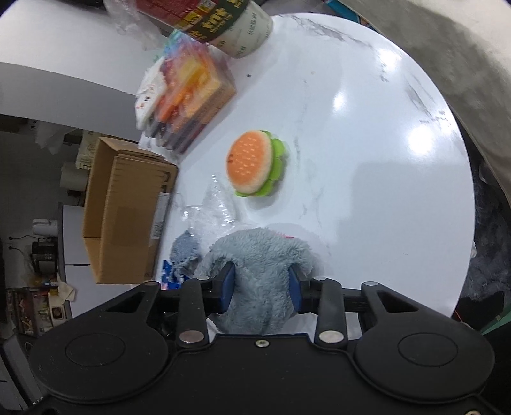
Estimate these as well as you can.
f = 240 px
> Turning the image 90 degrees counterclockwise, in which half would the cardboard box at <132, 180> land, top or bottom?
bottom
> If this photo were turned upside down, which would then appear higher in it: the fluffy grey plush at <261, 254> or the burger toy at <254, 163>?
the fluffy grey plush
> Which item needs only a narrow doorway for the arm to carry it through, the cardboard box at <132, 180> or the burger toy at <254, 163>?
the burger toy
